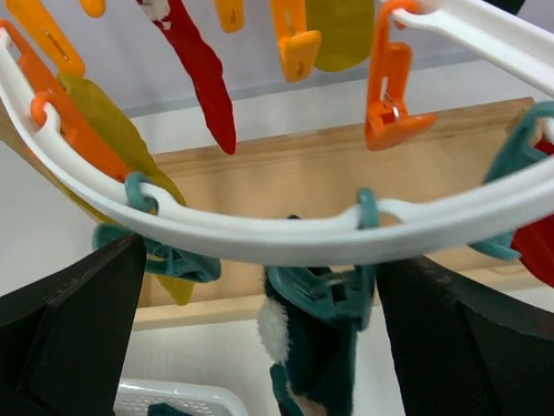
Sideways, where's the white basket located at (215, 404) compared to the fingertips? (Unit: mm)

Left: 36 mm.

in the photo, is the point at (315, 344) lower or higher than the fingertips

Lower.

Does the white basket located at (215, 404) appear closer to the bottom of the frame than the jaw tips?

Yes.

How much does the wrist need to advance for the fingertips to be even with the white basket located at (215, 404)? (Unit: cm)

2.7 cm.

